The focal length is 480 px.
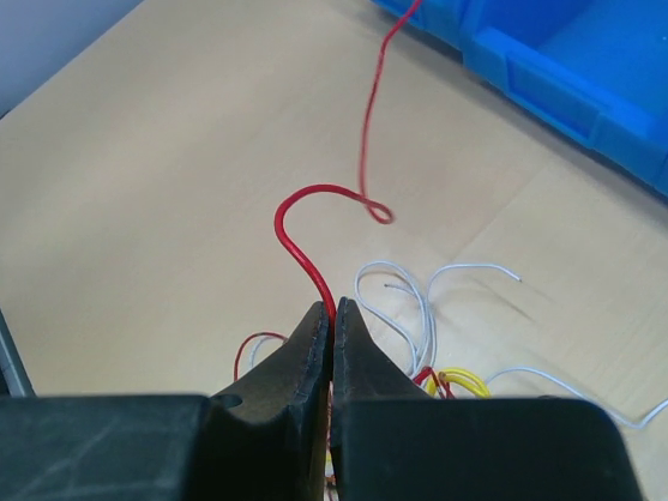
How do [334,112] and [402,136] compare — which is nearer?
[402,136]

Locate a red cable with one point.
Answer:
(368, 115)

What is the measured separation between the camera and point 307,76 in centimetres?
41.4

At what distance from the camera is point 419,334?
0.282 meters

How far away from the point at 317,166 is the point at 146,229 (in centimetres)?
15.1

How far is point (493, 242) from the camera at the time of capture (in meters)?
0.292

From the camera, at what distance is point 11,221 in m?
0.454

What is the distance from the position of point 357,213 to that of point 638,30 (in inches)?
9.28

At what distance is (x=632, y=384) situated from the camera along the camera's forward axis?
9.21 inches

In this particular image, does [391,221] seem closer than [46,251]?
Yes

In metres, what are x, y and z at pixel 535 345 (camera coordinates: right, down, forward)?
(0.112, 0.053, 0.258)

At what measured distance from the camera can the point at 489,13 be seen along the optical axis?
0.292m

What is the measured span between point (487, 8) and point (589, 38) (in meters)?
0.098

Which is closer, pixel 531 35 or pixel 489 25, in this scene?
pixel 489 25

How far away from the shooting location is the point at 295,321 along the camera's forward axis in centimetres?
31.3

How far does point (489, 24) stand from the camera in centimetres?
29.9

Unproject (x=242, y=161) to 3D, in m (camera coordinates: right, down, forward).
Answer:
(-0.075, -0.073, 0.393)

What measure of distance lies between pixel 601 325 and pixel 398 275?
4.70 inches
